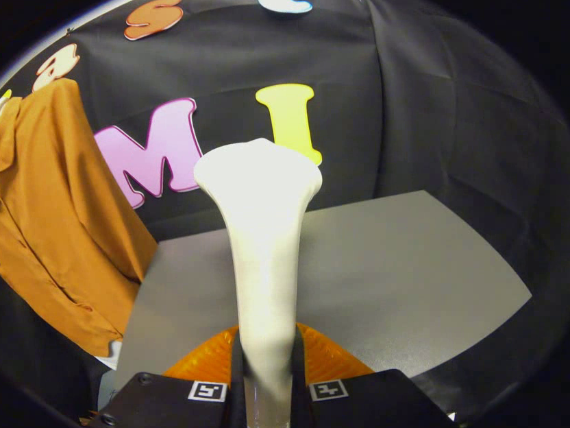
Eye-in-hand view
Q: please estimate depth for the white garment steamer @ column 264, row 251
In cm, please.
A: 10.8 centimeters
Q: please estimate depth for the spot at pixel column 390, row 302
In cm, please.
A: 21.1 centimeters
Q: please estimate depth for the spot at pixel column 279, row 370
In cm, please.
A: 9.3 centimeters
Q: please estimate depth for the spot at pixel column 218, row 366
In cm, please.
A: 7.6 centimeters
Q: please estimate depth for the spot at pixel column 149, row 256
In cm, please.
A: 33.7 centimeters
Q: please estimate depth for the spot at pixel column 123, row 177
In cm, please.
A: 60.7 centimeters
